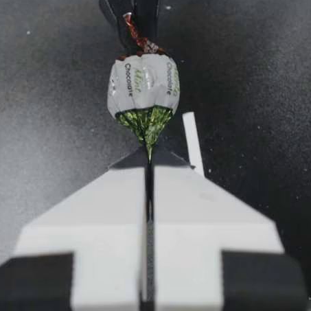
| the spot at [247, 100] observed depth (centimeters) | 41.4 |
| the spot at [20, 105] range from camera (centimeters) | 44.7 |
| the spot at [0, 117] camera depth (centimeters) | 44.7 |
